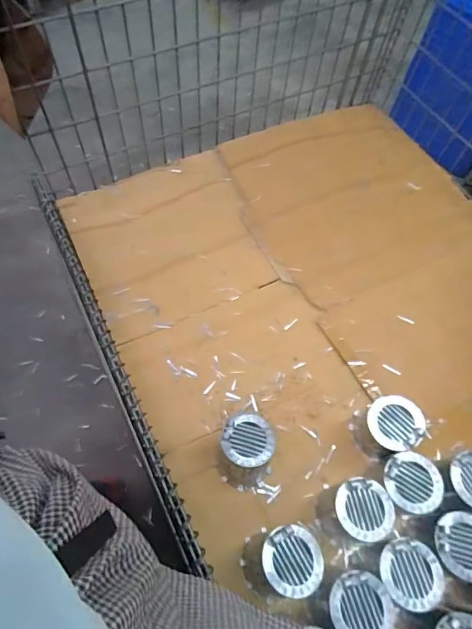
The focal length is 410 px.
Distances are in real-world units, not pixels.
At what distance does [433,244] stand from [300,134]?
46.5cm

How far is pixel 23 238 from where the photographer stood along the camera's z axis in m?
1.411

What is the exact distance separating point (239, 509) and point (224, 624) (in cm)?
24.0

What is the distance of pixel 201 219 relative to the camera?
100.6cm

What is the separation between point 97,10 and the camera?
72.0cm

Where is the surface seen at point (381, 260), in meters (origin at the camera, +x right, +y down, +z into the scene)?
(0.333, -0.125, 0.966)

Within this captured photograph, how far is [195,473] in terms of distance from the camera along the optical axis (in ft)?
2.391

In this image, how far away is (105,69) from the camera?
2.675ft

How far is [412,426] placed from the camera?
0.680m

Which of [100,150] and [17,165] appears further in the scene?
[17,165]

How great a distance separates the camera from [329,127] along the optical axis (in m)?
1.177

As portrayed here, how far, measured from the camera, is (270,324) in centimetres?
88.9

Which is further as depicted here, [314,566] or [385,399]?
[385,399]

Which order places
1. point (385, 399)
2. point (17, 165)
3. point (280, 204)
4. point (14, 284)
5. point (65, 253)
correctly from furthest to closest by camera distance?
point (17, 165) > point (14, 284) > point (280, 204) > point (65, 253) > point (385, 399)

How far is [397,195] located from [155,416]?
825 millimetres

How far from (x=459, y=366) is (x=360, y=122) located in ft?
2.446

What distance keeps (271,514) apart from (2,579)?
2.105ft

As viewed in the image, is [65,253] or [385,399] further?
[65,253]

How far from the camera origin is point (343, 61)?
44.48 inches

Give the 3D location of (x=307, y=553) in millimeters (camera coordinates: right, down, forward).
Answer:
(100, 338, 588)

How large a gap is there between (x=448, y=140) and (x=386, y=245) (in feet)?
1.318

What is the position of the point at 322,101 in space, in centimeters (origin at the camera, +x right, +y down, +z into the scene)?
(25.0, -62.2, 120.6)

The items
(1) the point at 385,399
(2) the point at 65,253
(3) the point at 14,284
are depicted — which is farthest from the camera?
(3) the point at 14,284
